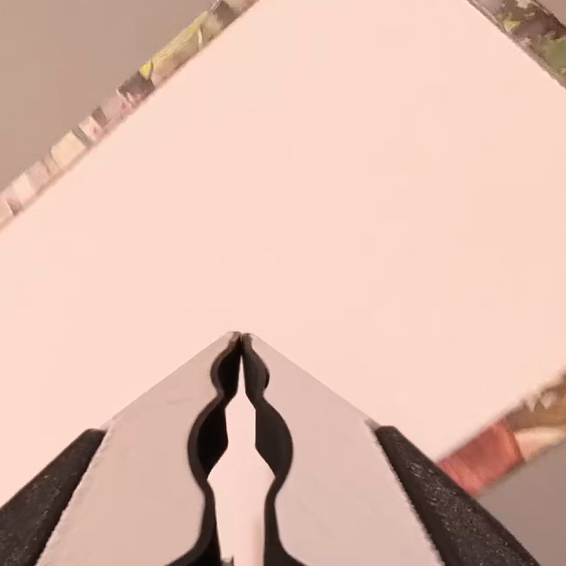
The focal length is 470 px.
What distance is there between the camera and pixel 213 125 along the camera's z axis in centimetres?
20.9

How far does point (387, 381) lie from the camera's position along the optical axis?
0.532ft

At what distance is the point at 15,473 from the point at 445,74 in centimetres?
22.9

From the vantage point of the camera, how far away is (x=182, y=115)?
0.21m

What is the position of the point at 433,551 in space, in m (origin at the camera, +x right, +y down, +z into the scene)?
(0.023, 0.041, 0.065)

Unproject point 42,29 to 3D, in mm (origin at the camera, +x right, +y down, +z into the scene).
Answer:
(-116, -116, 245)

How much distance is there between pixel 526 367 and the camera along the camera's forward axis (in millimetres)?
156

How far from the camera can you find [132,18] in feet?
0.77

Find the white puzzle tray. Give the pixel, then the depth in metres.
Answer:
(295,165), 0.196 metres

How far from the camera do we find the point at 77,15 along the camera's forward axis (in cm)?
24.3

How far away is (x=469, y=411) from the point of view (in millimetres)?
154

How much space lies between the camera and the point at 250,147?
0.665ft
